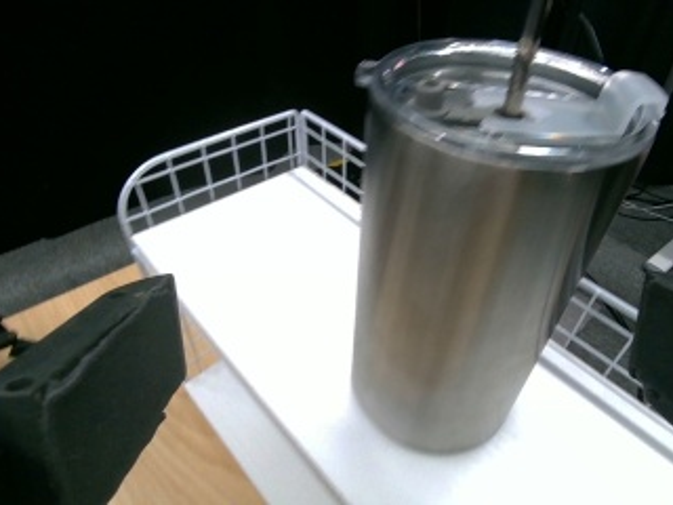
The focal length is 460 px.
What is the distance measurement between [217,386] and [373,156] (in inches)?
14.54

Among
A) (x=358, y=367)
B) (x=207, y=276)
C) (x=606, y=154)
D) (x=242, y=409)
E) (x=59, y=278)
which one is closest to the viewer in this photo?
(x=606, y=154)

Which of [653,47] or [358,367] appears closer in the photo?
[358,367]

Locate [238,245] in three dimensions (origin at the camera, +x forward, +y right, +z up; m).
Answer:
(0.327, -0.068, 0.005)

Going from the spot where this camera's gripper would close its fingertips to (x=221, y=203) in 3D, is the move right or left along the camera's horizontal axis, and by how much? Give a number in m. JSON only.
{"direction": "left", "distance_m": 0.104}

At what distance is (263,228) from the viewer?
0.340m

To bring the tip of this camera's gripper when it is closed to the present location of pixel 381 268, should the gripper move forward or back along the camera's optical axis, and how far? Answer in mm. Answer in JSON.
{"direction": "forward", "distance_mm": 53}

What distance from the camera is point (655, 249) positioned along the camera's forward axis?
1.554m

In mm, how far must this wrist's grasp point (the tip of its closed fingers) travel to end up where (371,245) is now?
56

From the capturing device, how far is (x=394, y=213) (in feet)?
0.481

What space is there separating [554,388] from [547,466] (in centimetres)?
4.5

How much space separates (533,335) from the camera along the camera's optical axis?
0.545 ft

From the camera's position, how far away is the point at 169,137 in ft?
4.788

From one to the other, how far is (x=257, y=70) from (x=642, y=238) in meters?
1.480

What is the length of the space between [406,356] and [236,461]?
0.301 meters

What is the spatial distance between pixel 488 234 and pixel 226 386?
0.383 metres

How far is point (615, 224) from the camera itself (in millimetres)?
1657

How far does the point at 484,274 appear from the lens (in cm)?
14.2

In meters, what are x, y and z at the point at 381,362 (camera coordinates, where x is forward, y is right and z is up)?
(0.192, 0.019, -0.046)

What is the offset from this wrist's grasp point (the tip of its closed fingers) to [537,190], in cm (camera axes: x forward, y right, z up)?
(1.0, 3.9, 2.3)

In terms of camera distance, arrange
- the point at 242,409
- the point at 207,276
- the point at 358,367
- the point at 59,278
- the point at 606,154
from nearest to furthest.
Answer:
the point at 606,154, the point at 358,367, the point at 207,276, the point at 242,409, the point at 59,278

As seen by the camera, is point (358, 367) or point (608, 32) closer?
point (358, 367)

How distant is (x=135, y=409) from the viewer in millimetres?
72

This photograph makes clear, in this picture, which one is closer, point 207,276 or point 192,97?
point 207,276

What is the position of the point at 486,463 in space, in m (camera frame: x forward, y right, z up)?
(0.212, 0.071, -0.100)

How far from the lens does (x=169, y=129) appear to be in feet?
4.738

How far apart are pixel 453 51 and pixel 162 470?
1.346 feet
